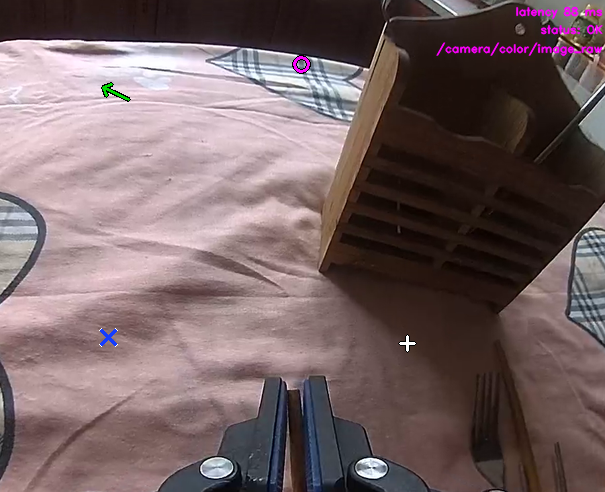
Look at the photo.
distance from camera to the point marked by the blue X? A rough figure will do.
7 inches

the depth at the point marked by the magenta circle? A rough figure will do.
18 inches

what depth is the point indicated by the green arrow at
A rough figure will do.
13 inches

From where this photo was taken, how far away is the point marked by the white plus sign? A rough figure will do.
9 inches

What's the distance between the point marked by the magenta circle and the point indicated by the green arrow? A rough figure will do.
9 inches

